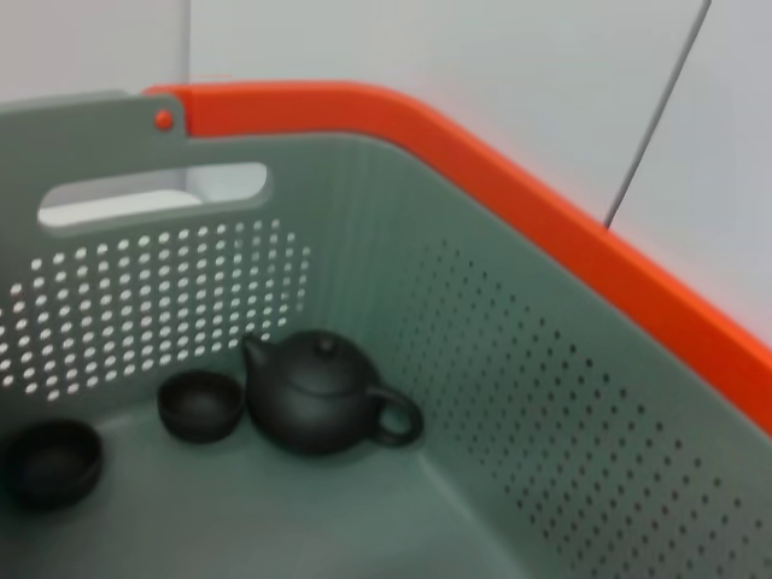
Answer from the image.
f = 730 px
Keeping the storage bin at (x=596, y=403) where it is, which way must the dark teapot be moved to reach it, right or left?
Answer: right
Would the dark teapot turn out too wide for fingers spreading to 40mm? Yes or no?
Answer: Yes
